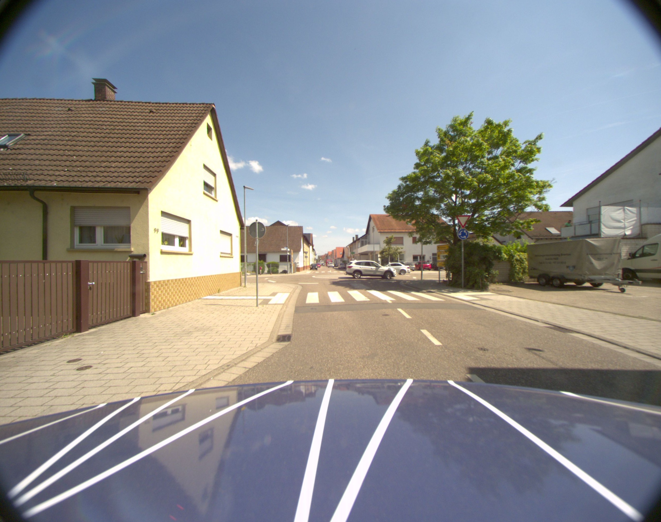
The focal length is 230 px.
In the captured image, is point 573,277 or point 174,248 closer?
point 174,248

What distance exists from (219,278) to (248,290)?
1988mm

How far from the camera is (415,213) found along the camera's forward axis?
13288mm

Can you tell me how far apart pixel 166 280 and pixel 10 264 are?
387cm

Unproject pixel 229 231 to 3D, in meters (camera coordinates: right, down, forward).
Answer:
(-5.74, -1.79, 12.97)

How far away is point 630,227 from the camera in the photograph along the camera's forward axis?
47.8 feet

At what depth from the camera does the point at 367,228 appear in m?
50.0

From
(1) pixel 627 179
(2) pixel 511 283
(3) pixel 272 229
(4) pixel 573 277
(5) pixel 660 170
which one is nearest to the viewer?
(4) pixel 573 277

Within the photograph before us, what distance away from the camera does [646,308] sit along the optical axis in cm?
740

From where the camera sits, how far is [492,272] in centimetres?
1377

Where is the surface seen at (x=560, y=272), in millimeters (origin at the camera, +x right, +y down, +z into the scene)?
(11365, 418, 11522)

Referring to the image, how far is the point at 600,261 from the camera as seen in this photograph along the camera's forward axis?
411 inches

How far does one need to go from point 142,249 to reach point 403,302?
356 inches

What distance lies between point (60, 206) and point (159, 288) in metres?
3.45

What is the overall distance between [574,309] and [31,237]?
658 inches

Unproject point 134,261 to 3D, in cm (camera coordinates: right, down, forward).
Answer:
(-570, -7, 672)

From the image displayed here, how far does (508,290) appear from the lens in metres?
12.1

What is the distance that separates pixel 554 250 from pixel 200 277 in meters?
17.1

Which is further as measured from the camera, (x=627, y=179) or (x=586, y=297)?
(x=627, y=179)

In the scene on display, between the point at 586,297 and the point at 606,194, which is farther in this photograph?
the point at 606,194

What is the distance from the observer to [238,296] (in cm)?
1114

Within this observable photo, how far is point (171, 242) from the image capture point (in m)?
8.29

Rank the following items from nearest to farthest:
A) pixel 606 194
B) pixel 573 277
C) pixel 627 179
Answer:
pixel 573 277 < pixel 627 179 < pixel 606 194
